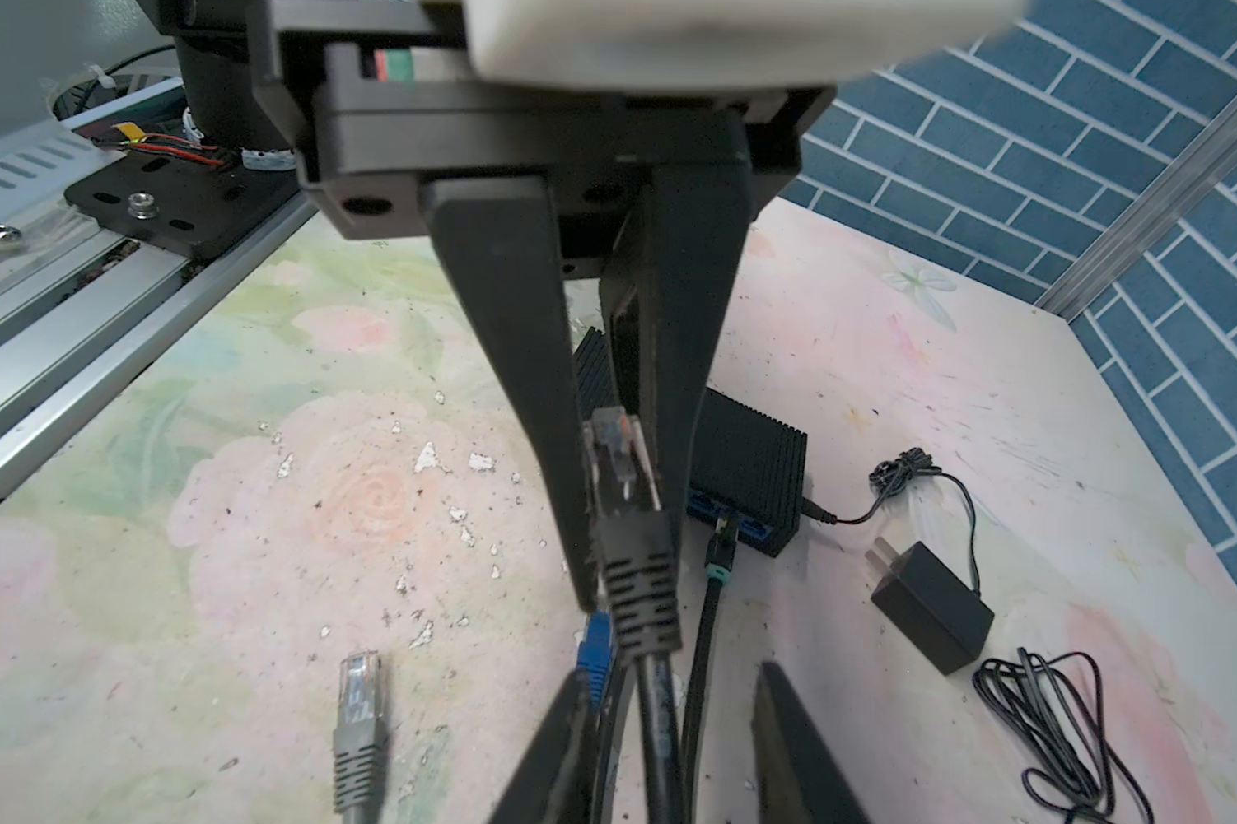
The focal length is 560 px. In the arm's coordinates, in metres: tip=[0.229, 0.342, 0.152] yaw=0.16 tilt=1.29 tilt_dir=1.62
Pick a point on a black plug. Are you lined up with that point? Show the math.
Black plug: at (613, 456)
Going straight down, the gripper lands at: (660, 694)
Gap right in the image ≈ -0.015 m
Gap up in the image ≈ 0.032 m
Image right, in the arm's axes = (cos(yaw), sin(yaw)) = (cos(0.16), sin(0.16)) = (0.987, 0.159)
Image up, in the arm's axes = (-sin(yaw), cos(yaw)) = (-0.159, 0.987)
Move = gap right · image right + gap up · image up = -0.015 · (0.987, 0.159) + 0.032 · (-0.159, 0.987) = (-0.020, 0.029) m
New position = tip + move = (0.229, 0.342) + (-0.020, 0.029) = (0.209, 0.371) m
Distance to move = √((-0.020)² + 0.029²) = 0.035 m
Lined up (within 0.02 m)? 0.035 ≥ 0.02, so no
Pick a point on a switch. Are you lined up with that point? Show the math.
Switch: at (753, 449)
Going straight down, the gripper lands at: (660, 694)
Gap right in the image ≈ 0.097 m
Gap up in the image ≈ 0.161 m
Image right, in the arm's axes = (cos(yaw), sin(yaw)) = (cos(0.16), sin(0.16)) = (0.987, 0.159)
Image up, in the arm's axes = (-sin(yaw), cos(yaw)) = (-0.159, 0.987)
Move = gap right · image right + gap up · image up = 0.097 · (0.987, 0.159) + 0.161 · (-0.159, 0.987) = (0.070, 0.174) m
New position = tip + move = (0.229, 0.342) + (0.070, 0.174) = (0.299, 0.516) m
Distance to move = √(0.070² + 0.174²) = 0.188 m
Lined up (within 0.02 m)? 0.188 ≥ 0.02, so no
